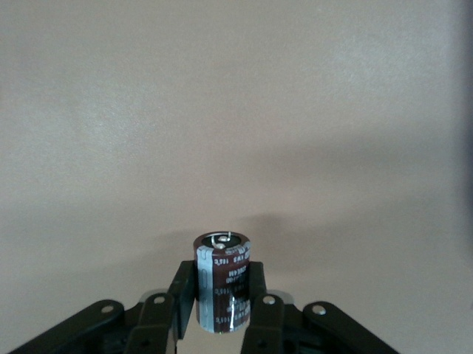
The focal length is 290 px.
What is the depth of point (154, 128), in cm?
21.2
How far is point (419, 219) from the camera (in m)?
0.224
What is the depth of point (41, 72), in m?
0.206
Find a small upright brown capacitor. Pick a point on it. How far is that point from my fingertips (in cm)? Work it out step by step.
Where the fingertips would meet: at (220, 288), depth ≈ 16.4 cm
Small upright brown capacitor: at (223, 274), depth ≈ 14.1 cm
Ahead = object depth - fingertip depth = 14.1 - 16.4 = -2.3 cm
Right of the fingertips ≈ 0.3 cm
Down from the fingertips ≈ -1.6 cm
Straight-line distance = √(ahead² + right² + down²) = √((-2.3)² + 0.3² + (-1.6)²) = 2.8 cm
